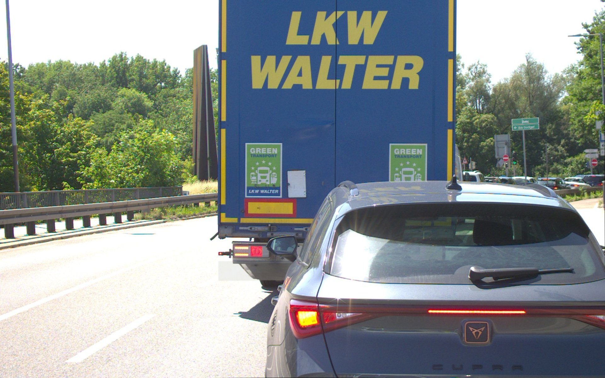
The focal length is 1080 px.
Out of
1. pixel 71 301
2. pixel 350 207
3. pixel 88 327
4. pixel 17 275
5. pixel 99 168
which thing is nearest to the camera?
pixel 350 207

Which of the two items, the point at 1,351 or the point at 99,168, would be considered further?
the point at 99,168

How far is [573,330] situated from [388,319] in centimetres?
71

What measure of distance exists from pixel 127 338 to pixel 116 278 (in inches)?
227

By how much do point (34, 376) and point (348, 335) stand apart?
4.44m

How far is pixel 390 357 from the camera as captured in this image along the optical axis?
4214 millimetres

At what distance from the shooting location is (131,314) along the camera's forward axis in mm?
11660

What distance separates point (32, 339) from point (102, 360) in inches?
58.1

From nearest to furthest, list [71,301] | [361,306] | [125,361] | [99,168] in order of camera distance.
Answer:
[361,306] → [125,361] → [71,301] → [99,168]

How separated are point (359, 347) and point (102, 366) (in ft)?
15.1

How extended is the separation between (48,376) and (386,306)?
4.57 metres

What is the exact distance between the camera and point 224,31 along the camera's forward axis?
38.1 feet

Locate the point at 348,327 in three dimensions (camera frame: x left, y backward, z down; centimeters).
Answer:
(-19, -423, 55)

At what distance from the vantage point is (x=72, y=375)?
8063 mm

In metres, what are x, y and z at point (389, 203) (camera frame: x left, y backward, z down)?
(-0.42, -5.05, 0.09)

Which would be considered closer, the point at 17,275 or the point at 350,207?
the point at 350,207

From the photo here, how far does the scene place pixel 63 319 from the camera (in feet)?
37.0

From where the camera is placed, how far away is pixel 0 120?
33.2m

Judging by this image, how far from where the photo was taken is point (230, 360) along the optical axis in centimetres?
887

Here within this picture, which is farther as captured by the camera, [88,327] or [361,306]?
[88,327]

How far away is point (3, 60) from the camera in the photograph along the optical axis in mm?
36413

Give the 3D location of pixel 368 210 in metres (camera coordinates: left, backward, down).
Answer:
(-0.31, -4.84, 0.11)

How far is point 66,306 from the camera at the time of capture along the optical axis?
12385 mm
